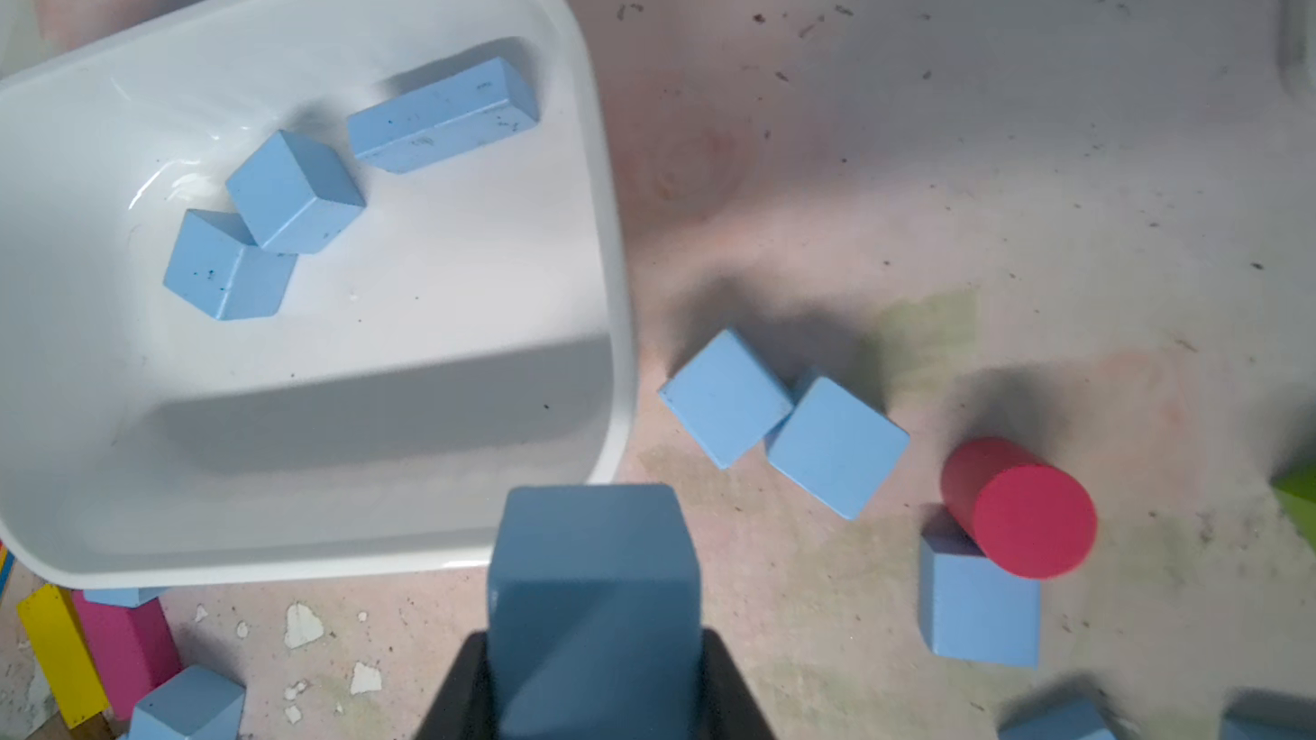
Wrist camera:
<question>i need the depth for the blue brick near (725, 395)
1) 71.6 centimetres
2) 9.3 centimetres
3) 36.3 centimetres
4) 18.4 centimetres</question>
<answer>4)</answer>
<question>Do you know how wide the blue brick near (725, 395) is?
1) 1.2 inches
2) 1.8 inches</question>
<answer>1)</answer>
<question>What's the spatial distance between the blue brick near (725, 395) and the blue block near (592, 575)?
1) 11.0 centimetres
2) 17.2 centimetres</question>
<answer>1)</answer>
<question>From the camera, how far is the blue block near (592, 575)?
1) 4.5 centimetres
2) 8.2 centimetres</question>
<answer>2)</answer>
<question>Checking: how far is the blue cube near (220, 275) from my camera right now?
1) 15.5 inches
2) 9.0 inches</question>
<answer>2)</answer>
